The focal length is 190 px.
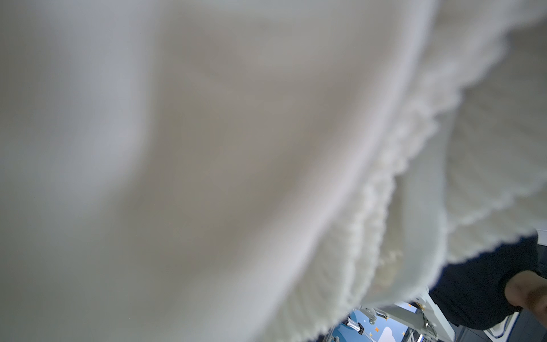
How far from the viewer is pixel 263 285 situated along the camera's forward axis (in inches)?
2.48

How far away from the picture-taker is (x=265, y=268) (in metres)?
0.063

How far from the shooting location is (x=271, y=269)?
2.49 inches

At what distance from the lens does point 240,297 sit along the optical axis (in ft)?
0.205
